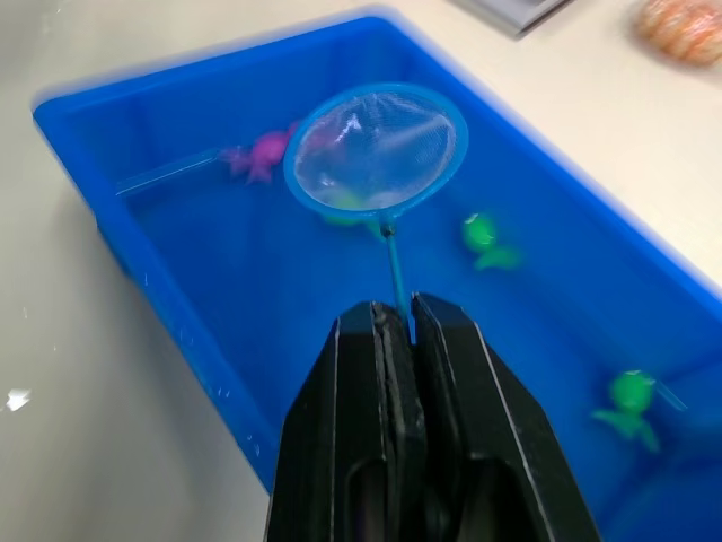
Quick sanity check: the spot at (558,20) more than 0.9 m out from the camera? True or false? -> false
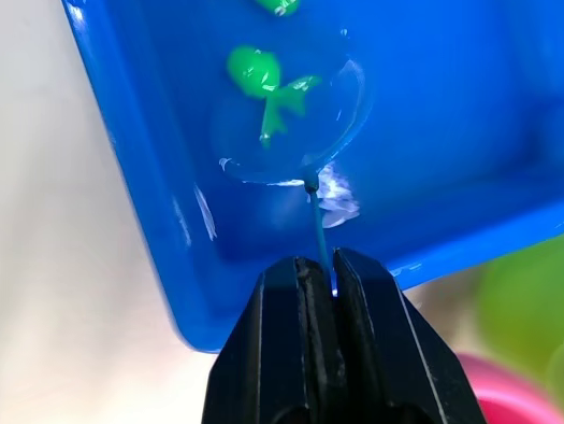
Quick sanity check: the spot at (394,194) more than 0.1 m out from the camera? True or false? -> true
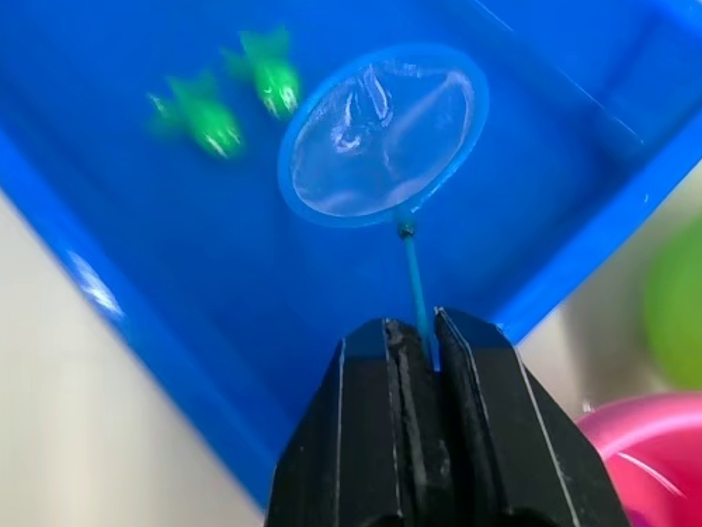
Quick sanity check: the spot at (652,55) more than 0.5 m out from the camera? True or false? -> false
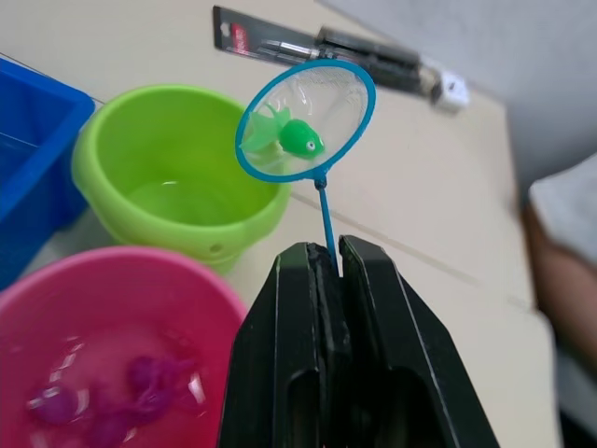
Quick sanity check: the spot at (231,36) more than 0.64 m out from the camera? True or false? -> false
